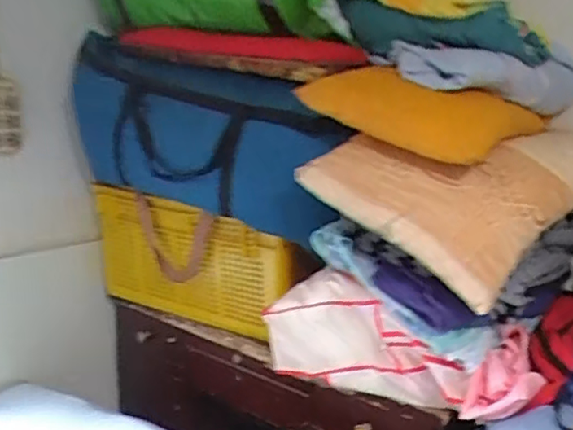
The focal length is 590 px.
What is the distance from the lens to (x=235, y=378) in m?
1.356

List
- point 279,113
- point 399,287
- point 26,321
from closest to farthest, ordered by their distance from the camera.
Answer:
1. point 399,287
2. point 279,113
3. point 26,321

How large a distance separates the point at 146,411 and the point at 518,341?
0.990 m

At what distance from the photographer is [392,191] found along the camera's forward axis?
0.923 meters

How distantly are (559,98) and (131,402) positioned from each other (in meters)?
1.307

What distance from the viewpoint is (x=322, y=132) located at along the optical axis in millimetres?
1146

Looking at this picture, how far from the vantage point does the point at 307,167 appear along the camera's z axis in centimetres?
99.4

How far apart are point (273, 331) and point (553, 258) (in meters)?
0.553

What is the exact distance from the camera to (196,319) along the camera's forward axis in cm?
143.1

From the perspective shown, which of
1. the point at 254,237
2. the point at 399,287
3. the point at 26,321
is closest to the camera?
the point at 399,287

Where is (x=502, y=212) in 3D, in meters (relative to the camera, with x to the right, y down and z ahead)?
(0.328, -0.003, 0.872)

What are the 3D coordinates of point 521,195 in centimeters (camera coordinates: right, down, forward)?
(36.4, -3.1, 89.1)

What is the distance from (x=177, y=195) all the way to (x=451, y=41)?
65.4 cm

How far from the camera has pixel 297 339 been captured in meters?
1.128

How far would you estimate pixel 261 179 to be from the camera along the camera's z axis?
1312 mm

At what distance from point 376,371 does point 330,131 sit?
46.1 cm

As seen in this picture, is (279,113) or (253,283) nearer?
(279,113)

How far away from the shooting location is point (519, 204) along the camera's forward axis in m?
0.882

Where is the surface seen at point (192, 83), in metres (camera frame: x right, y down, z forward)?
(-0.226, -0.317, 1.430)

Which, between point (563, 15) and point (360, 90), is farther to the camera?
point (563, 15)

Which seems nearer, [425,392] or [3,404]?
[425,392]

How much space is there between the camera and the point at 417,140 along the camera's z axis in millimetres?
1084

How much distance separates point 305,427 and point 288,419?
0.155 feet
